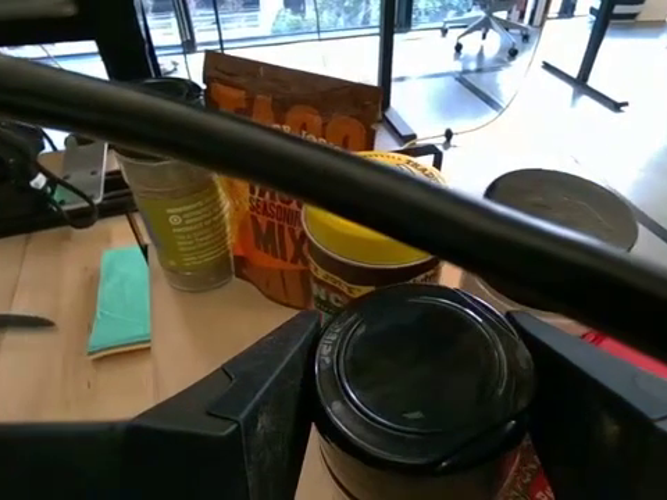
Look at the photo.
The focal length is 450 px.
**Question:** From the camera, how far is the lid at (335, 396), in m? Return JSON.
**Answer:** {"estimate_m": 0.087}

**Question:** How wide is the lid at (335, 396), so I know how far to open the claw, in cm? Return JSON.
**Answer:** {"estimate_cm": 4.2}

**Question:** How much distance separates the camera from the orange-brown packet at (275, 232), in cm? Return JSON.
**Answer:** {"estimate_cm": 21.1}

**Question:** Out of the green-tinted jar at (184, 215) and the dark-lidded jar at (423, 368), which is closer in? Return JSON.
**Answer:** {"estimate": "dark-lidded jar"}

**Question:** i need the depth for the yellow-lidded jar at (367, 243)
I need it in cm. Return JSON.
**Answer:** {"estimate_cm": 13.1}

